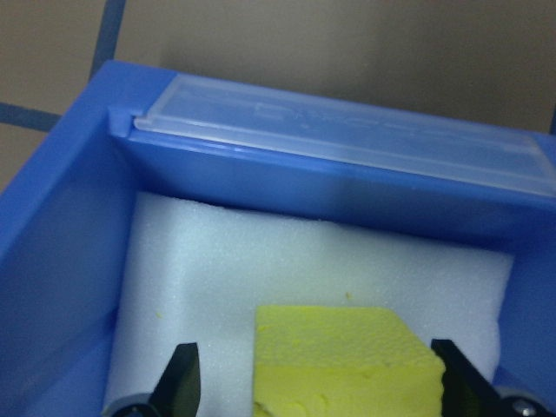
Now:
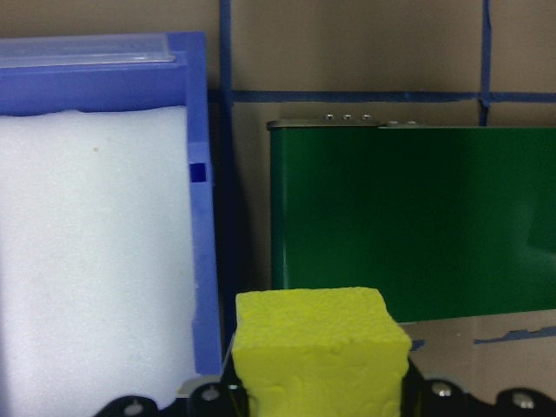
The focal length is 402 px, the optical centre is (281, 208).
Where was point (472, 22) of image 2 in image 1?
out of view
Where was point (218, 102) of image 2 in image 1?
out of view
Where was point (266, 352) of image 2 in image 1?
moved
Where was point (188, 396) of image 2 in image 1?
on the gripper
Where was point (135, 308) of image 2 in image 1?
out of view
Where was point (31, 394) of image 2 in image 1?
out of view
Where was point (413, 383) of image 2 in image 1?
on the gripper
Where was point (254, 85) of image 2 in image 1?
out of view
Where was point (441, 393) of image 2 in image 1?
on the gripper
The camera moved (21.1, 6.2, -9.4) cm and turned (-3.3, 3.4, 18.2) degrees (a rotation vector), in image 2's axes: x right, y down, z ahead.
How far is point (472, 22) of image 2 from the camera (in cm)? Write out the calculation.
Same point in image 1: out of view, so can't triangulate
Depth ≈ 33.7 cm
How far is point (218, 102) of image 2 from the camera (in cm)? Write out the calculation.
Same point in image 1: out of view, so can't triangulate
Depth ≈ 31.9 cm
